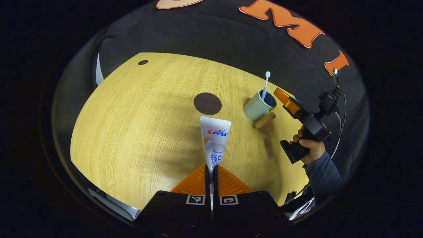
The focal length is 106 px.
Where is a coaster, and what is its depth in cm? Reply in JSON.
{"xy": [207, 104], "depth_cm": 32.3}
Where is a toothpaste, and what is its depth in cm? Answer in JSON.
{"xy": [214, 142], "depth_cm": 14.5}
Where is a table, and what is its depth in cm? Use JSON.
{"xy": [132, 132], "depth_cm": 21.0}
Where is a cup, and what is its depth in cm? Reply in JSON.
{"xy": [259, 106], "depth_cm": 29.0}
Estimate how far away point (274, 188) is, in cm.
23.1
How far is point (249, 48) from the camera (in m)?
0.348
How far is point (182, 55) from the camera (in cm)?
43.1
